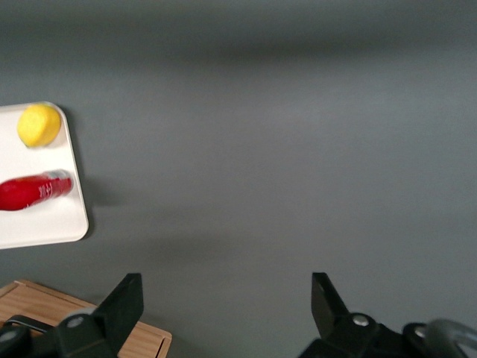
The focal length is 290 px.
From the fingertips, how far forward (along the gripper axis) is the bottle at <20, 193>? (in m)
0.279 m more.
What's the left-right separation from the fingertips to the bottle at <20, 193>? (in m)
Looks like 0.330 m left.
